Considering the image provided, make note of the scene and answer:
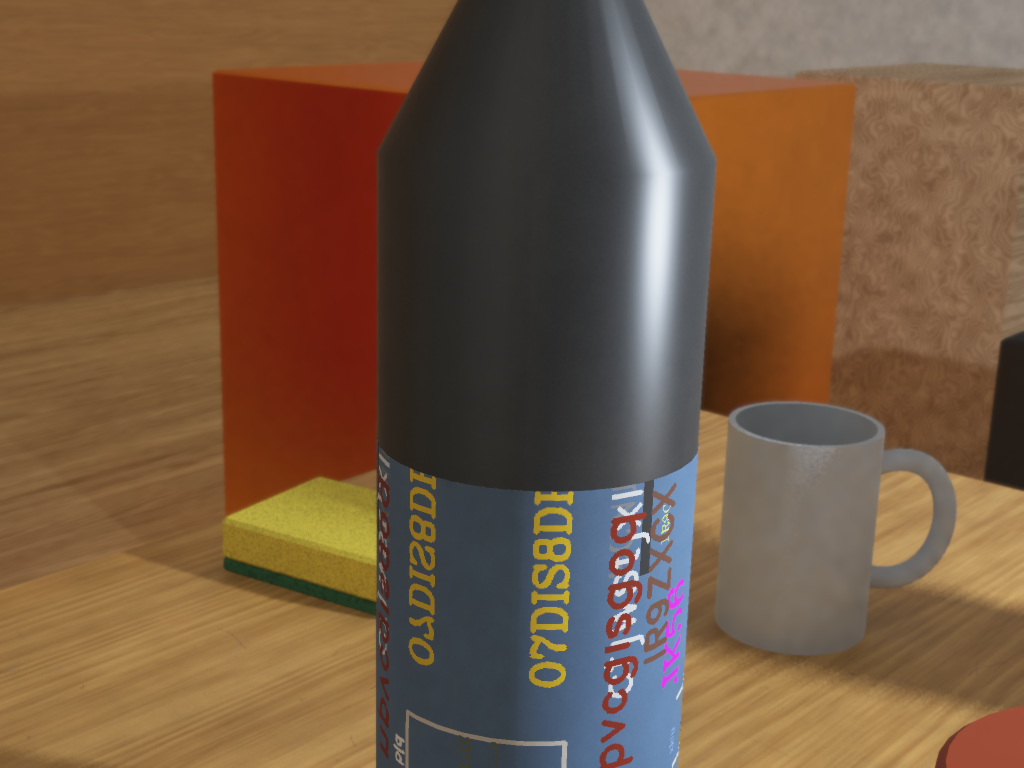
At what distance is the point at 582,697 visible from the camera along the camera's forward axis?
37.7 cm

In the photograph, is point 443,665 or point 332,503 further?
point 332,503

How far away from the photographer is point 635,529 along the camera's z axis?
370 mm

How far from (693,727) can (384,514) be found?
22.2cm

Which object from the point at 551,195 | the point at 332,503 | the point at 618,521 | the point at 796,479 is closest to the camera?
the point at 551,195

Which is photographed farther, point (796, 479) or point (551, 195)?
point (796, 479)

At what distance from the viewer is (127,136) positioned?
3.977 meters

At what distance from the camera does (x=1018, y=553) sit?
0.740m

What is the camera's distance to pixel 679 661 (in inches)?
15.81

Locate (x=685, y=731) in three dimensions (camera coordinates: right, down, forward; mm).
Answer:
(66, 133, 558)

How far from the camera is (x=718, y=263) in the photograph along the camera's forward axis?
177.6cm

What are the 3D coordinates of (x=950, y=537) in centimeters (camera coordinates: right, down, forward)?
(19.3, 6.7, 64.2)

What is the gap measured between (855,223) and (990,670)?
2.122 meters

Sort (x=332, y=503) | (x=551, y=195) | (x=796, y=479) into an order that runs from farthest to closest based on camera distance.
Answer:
(x=332, y=503) > (x=796, y=479) > (x=551, y=195)

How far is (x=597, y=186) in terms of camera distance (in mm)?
340

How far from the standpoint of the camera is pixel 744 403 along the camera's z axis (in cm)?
189.1

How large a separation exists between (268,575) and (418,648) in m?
0.307

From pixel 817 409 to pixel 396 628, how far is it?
0.319 metres

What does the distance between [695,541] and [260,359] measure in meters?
1.257

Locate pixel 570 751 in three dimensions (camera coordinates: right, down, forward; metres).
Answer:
(0.015, 0.096, 0.380)

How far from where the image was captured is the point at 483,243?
1.133ft

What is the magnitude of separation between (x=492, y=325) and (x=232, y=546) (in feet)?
1.216
